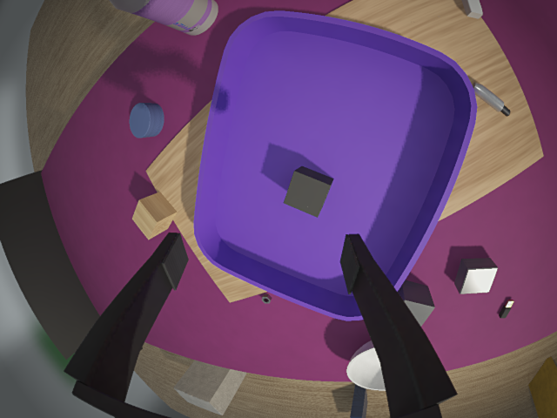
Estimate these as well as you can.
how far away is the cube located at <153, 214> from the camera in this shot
29.5 cm, roughly.

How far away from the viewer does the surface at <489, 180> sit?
The depth is 17.9 cm.

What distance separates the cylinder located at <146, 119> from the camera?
Its depth is about 26.6 cm.

